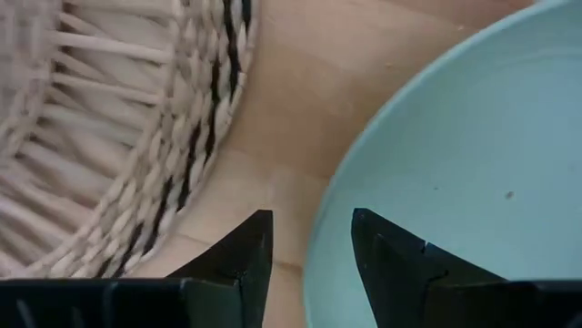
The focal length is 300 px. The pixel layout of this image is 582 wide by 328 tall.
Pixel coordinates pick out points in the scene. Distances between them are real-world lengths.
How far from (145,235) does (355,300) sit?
0.10 meters

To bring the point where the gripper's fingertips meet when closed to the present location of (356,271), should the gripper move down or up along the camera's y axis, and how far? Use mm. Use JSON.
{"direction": "down", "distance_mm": 31}

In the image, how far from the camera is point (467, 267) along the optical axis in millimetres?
62

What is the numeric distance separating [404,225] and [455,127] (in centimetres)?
4.8

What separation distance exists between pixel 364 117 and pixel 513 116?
61mm

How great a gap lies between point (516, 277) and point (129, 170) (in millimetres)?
188

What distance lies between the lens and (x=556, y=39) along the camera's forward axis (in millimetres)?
109

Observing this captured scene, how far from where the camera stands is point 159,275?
14.3 centimetres

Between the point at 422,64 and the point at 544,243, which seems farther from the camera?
the point at 544,243

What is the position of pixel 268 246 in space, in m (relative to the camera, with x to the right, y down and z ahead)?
(-0.006, 0.025, 0.091)

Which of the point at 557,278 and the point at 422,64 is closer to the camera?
the point at 422,64

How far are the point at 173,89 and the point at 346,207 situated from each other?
86 millimetres

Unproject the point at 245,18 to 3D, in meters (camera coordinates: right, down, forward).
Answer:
(-0.015, -0.053, 0.107)

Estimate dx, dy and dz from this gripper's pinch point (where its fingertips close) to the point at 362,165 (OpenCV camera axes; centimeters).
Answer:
(2.0, -1.9, 1.6)

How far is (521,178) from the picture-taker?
0.431 ft

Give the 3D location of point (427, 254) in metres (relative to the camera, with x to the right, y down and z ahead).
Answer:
(0.032, 0.020, 0.068)

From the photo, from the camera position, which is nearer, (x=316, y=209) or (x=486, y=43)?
(x=486, y=43)

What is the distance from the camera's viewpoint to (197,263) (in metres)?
0.07

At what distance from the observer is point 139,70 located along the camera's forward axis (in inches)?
4.37

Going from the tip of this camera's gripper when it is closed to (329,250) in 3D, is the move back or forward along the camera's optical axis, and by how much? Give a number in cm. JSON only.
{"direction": "forward", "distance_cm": 2.7}

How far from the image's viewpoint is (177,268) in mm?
142

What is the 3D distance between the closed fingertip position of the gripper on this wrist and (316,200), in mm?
26

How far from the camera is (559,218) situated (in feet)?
0.45

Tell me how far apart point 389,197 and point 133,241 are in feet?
0.38

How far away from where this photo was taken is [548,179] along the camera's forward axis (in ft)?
0.43
